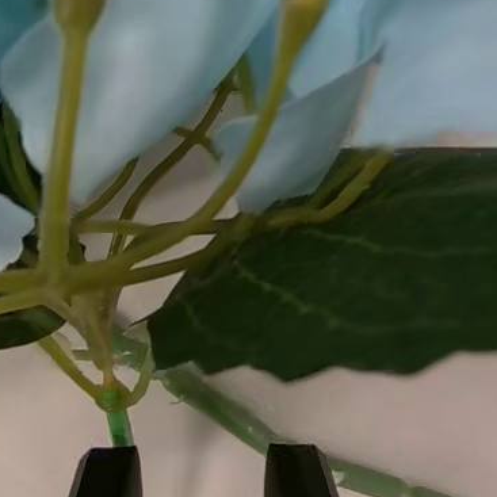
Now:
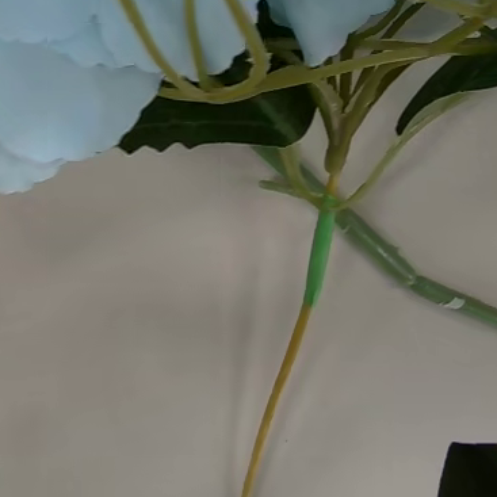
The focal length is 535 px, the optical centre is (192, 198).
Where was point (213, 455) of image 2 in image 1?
out of view
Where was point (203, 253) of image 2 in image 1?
[30, 427]
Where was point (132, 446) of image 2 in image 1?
out of view
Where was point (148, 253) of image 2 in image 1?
out of view
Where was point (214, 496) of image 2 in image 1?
out of view
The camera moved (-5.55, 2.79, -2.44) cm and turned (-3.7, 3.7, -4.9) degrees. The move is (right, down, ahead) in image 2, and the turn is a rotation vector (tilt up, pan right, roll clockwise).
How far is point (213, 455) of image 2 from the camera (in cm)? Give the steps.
Match in image 1: out of view, so can't triangulate
Estimated depth ≈ 17.9 cm
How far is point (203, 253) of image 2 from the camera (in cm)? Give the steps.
Match in image 1: (30, 427)
Lens distortion: small
Corrected for the turn = (30, 427) rotated by (3.7, -3.7, 4.9) degrees = (-22, 376)
Disparity in x = -22 - 203 = -225 px
Pixels from centre = -22 - 192 = -214 px
Depth = (focal length · move right - pixels from centre · move ahead) / disparity = (535 · (-5.55) - (-214) · (-2.44)) / (-225) = (-2969.25 - 522.16) / (-225) = -3491.41 / (-225) = 15.5 cm
